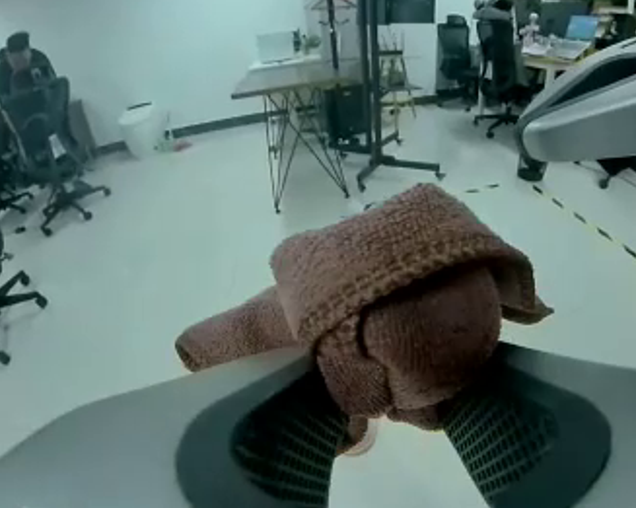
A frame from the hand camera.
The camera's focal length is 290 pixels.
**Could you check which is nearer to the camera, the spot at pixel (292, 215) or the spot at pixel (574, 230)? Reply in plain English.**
The closer one is the spot at pixel (574, 230).

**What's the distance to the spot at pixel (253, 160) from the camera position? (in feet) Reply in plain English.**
The depth is 8.2 feet.

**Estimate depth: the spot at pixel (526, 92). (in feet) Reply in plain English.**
Depth: 6.1 feet.

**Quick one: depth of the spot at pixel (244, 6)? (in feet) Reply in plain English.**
Estimated at 8.2 feet.

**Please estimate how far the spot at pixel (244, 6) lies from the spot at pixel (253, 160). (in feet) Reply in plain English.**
Around 6.0 feet.

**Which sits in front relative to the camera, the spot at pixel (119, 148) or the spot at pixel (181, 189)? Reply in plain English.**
The nearer one is the spot at pixel (181, 189).

